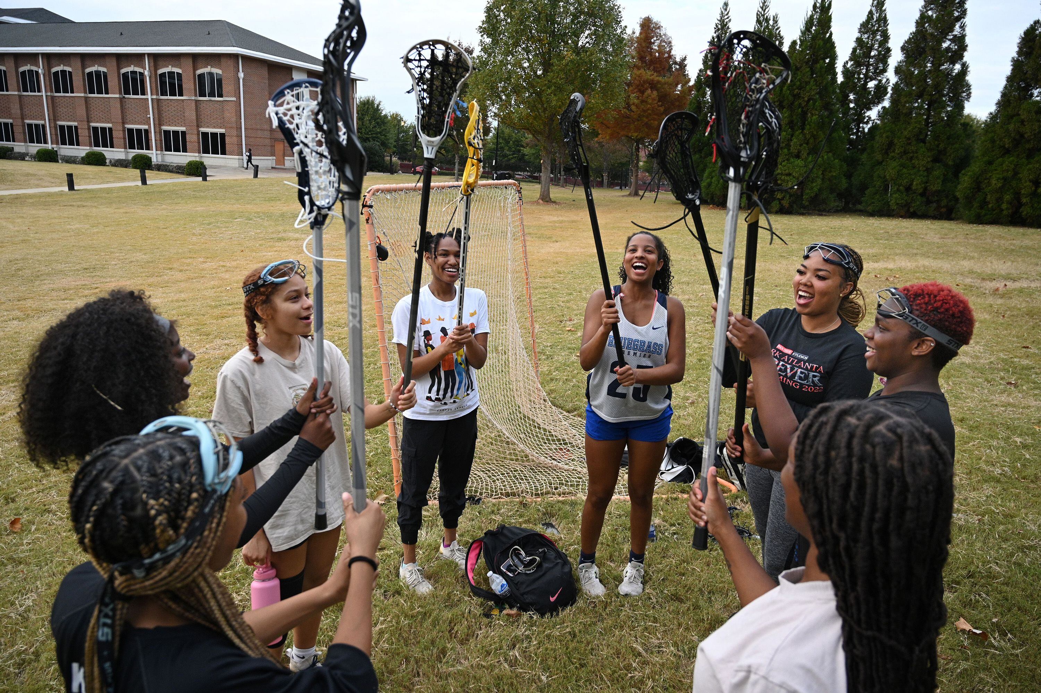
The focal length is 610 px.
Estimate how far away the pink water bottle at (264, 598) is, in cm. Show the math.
Opposite edges: (265, 564), (270, 646)
Actual span ~ 36.1 cm
Apparent span = sqrt((270 - 265)**2 + (646 - 564)**2) = 82 px
Distance = focal length * actual span / apparent span = 610 * 36.1 / 82 = 268.5 cm
